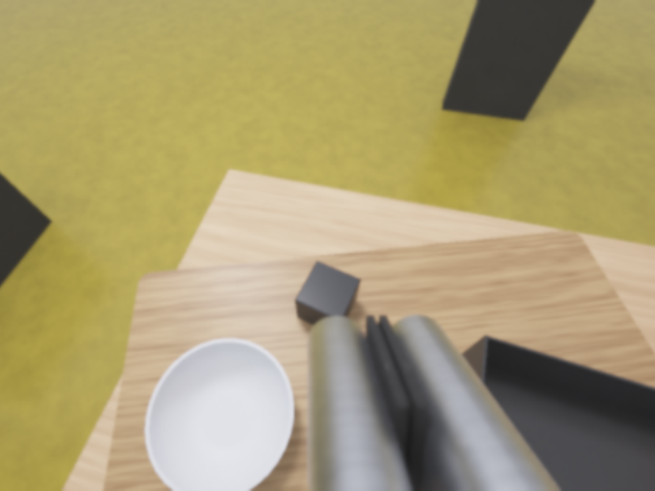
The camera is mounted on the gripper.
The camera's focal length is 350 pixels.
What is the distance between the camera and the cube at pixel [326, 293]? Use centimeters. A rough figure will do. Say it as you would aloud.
thirty-eight centimetres

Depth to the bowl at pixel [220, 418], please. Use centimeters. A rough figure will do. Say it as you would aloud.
thirty-five centimetres

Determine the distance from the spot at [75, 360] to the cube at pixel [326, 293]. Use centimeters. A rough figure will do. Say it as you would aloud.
one hundred one centimetres

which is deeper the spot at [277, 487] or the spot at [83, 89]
the spot at [83, 89]

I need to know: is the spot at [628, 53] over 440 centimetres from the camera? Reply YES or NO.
NO

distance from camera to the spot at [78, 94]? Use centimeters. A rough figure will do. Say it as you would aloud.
one hundred sixty-seven centimetres

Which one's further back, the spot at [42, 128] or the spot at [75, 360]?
the spot at [42, 128]

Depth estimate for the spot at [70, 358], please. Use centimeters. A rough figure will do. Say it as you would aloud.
one hundred centimetres

